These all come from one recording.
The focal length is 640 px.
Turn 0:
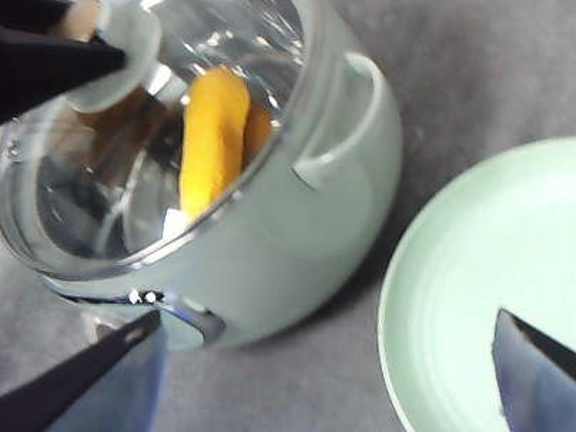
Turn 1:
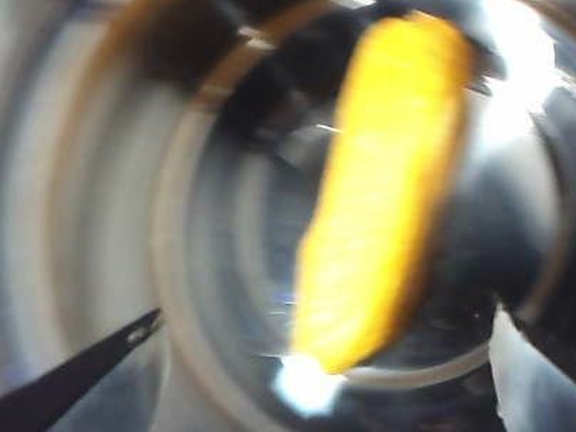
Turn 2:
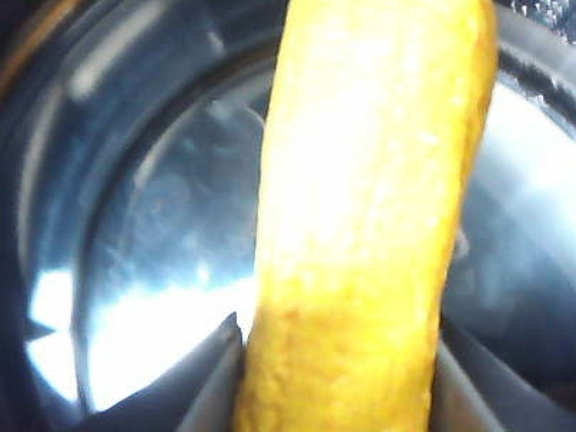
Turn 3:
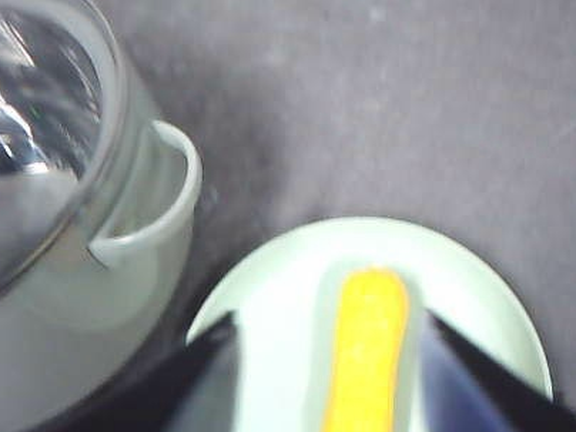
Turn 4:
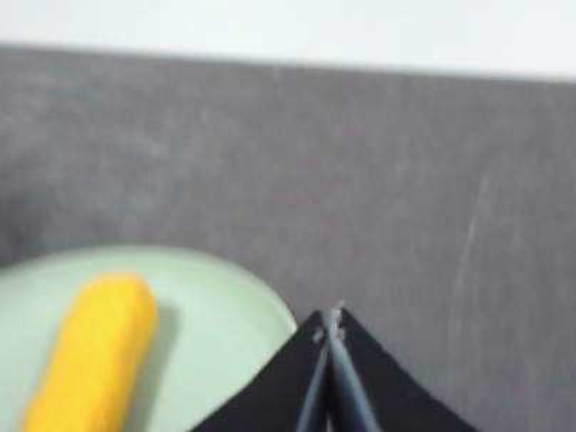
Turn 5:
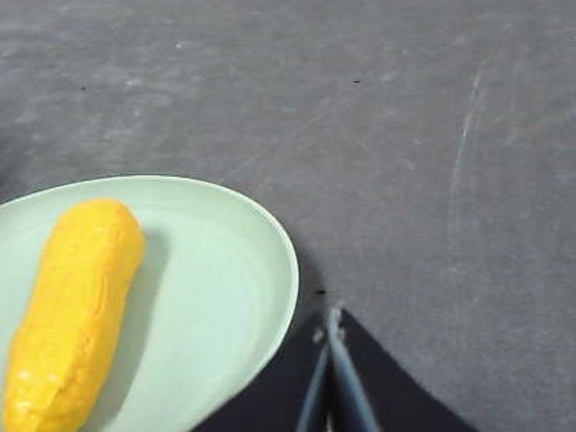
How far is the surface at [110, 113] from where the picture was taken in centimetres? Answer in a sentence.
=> That's 50.4 centimetres.
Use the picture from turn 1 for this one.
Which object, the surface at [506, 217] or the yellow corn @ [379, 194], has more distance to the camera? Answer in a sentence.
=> The surface at [506, 217], it's more distant.
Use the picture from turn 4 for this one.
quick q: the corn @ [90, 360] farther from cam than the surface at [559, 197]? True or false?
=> false
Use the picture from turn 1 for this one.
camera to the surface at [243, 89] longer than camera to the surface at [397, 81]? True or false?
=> true
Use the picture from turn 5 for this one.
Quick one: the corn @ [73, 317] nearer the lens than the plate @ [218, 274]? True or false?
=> true
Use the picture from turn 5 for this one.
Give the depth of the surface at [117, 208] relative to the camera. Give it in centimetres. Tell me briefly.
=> Close to 32.2 centimetres.
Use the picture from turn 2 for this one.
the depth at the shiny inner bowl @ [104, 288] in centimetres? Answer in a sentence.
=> It's about 18.3 centimetres away.
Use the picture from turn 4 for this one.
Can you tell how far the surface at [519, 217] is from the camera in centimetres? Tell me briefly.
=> About 46.4 centimetres.
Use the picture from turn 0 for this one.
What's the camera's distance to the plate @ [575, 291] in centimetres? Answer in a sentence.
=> Its depth is about 34.3 centimetres.
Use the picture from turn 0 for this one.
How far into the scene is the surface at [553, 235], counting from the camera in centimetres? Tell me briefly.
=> Maybe 36.2 centimetres.
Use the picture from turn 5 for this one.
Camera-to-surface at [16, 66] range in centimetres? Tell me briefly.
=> About 60.5 centimetres.
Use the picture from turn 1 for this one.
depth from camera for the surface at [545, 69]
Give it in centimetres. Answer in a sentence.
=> The surface at [545, 69] sits about 24.4 centimetres away.
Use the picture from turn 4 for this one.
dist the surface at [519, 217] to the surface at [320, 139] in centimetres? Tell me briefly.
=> roughly 20.4 centimetres
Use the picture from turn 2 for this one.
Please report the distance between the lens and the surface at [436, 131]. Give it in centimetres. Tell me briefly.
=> Around 10.5 centimetres.
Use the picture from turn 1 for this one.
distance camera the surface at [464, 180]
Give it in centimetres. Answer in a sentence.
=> It's about 25.9 centimetres away.
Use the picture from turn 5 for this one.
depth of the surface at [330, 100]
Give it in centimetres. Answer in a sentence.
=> Its depth is about 48.5 centimetres.
